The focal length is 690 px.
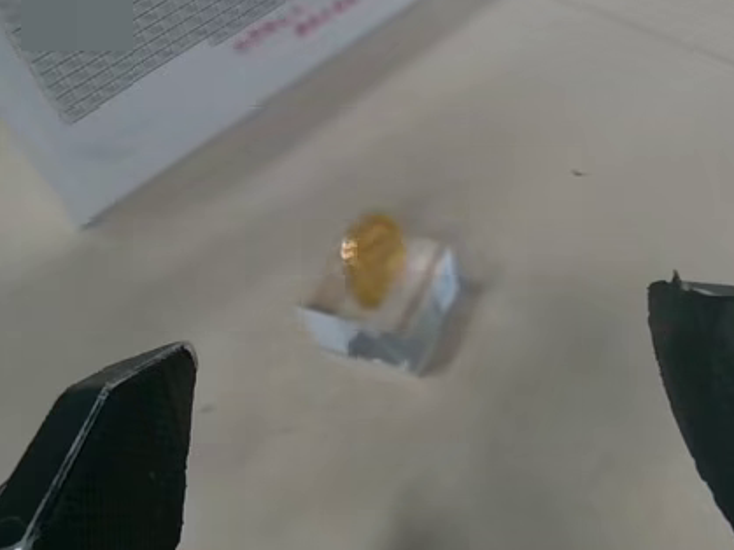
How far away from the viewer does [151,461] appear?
0.082m

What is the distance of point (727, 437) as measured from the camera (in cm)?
8.0

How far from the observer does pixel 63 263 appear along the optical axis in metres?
0.218

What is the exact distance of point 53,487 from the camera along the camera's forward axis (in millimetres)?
62

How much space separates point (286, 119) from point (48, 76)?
0.277ft

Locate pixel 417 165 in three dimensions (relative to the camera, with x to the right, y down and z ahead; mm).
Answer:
(17, -36, 230)

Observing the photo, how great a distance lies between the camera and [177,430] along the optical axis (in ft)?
0.305

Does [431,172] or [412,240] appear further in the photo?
[431,172]

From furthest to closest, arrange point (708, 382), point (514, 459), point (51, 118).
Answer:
point (51, 118) > point (514, 459) > point (708, 382)

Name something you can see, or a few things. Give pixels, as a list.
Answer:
- small clear cube (393, 305)

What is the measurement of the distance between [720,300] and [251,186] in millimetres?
174

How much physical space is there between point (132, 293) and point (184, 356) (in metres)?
0.117

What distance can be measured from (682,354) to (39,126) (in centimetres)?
18.1

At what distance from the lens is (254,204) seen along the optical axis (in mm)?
227

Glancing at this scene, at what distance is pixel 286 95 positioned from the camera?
0.258 meters

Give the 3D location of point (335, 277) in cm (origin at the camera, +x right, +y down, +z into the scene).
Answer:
(-0.8, 0.1, 17.9)

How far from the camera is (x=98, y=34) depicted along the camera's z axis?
0.194 meters

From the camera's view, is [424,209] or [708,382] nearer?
[708,382]
